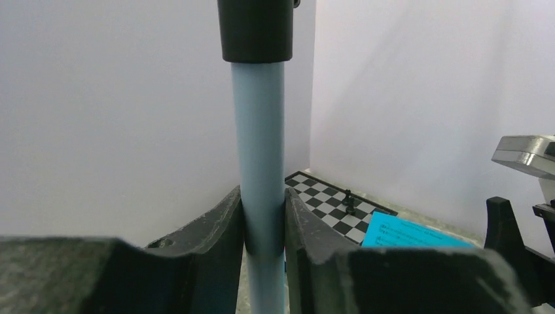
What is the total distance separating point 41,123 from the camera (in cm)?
38.5

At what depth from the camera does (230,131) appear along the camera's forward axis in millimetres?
652

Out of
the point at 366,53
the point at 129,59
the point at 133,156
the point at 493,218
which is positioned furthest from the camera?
the point at 366,53

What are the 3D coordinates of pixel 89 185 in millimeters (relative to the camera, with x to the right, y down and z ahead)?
(-302, 43, 452)

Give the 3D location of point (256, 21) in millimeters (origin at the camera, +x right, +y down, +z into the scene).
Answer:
(-6, -40, 81)

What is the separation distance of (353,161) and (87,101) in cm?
66.4

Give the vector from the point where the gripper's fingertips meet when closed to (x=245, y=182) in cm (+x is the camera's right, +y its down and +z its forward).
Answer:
(-0.6, -0.8, -3.8)

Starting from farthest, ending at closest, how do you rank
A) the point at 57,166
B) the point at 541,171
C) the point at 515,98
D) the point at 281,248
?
the point at 515,98 > the point at 57,166 > the point at 541,171 > the point at 281,248

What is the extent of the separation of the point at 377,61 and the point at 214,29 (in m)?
0.40

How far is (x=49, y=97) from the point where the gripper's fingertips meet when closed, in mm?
400

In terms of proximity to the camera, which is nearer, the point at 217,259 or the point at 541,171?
the point at 217,259

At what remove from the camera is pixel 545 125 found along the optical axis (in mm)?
534

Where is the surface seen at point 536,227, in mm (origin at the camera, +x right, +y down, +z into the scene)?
(553, 147, 595)

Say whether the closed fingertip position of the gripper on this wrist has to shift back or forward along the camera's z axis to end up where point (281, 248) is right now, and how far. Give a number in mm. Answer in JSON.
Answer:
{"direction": "back", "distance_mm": 19}

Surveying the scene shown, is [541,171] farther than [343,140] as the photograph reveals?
No

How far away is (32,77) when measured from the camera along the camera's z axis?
366mm

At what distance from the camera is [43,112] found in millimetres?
384

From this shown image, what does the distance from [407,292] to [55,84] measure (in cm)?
49.3

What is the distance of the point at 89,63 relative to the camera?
1.348 ft

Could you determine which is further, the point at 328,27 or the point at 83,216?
the point at 328,27

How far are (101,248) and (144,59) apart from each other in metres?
0.51

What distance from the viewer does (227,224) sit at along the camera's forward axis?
9.4 cm

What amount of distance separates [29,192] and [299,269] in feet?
1.59

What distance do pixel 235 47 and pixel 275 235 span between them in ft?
0.26

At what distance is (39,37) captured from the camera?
0.36m

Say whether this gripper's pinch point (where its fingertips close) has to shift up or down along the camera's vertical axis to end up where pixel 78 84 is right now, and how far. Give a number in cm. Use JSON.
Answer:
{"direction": "up", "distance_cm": 12.6}

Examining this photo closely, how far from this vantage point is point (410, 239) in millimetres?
601
